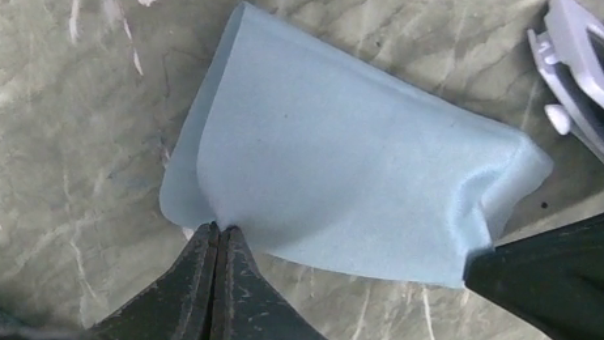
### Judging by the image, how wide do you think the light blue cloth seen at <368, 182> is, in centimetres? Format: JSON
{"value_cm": 6}

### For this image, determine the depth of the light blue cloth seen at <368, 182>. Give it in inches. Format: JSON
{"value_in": 7}

